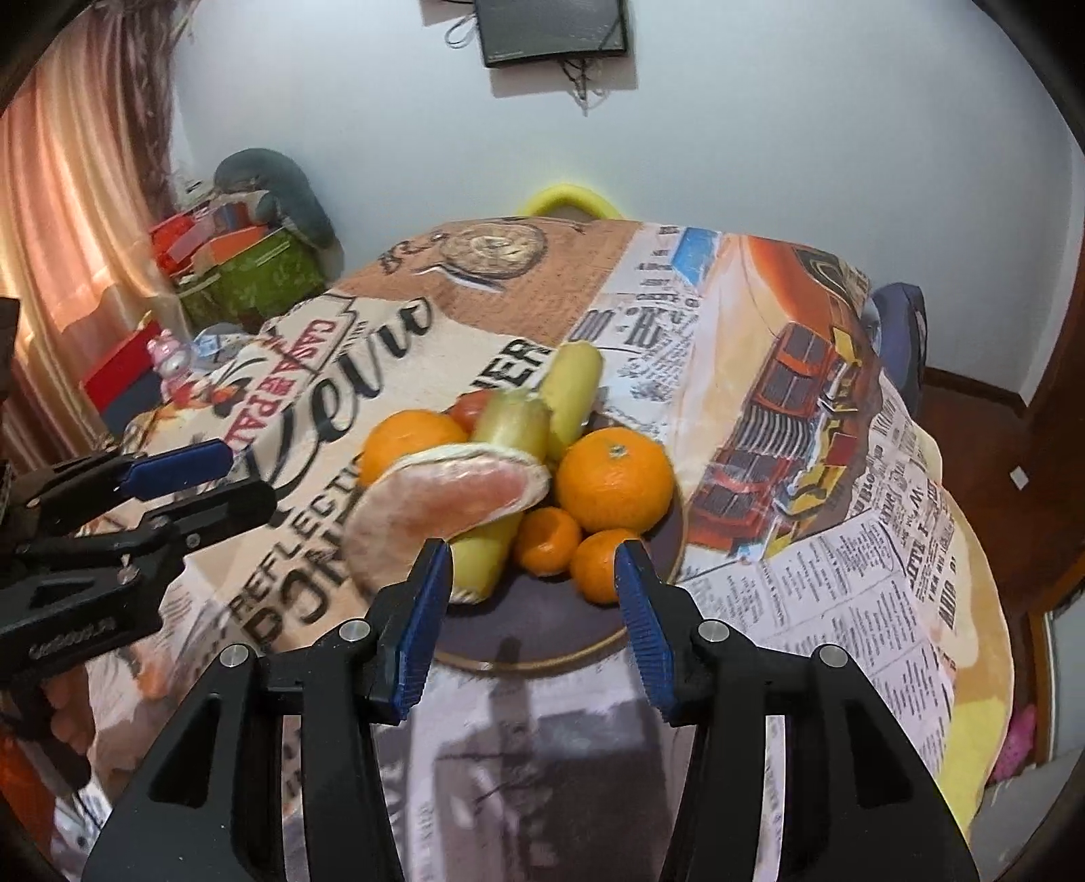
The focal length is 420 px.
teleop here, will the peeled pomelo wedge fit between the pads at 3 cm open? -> no
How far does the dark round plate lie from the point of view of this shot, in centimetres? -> 18.6 cm
